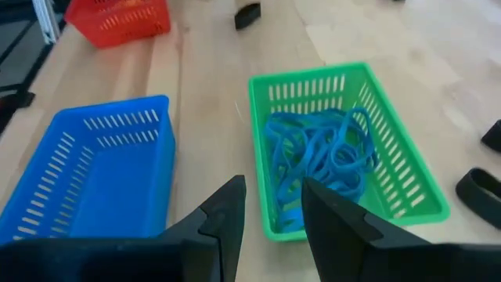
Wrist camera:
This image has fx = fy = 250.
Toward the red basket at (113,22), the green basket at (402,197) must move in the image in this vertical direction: up.
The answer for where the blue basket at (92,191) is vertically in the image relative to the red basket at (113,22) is down.
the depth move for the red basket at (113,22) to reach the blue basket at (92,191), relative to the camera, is closer
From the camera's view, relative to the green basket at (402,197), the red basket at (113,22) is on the left.
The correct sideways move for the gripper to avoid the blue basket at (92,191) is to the right.
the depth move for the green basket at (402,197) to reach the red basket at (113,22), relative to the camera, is farther
